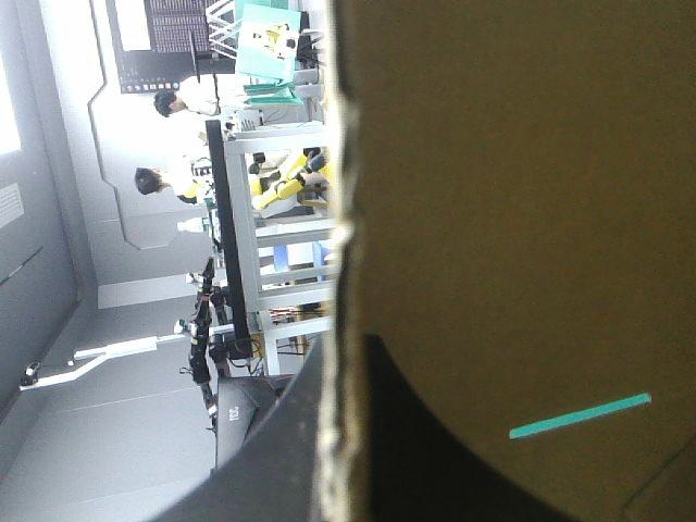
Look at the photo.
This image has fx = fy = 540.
Estimate depth: the spot at pixel 257,344.

2.04 m

Quick one: depth of the spot at pixel 232,502?

0.06 m

Is the camera more than 1 m away from the spot at pixel 226,360? Write 1 for yes and 0 for no.

1

The spot at pixel 46,376 — depth?

2.24 m

Taking the spot at pixel 204,85 as the reference, how far behind it is the spot at pixel 38,222 in depth?

1.28 m

